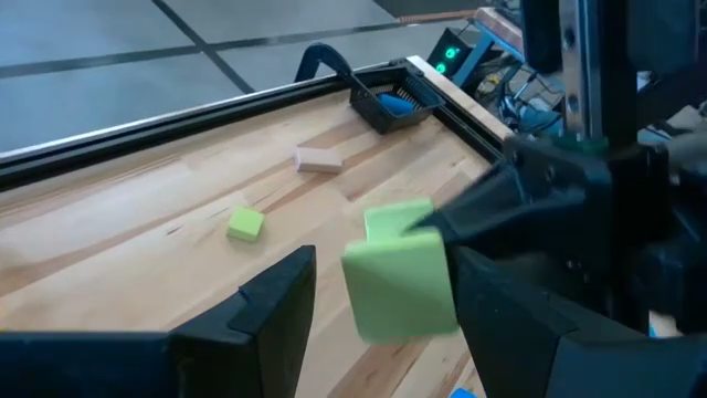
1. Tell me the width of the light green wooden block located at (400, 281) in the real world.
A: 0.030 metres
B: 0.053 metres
A
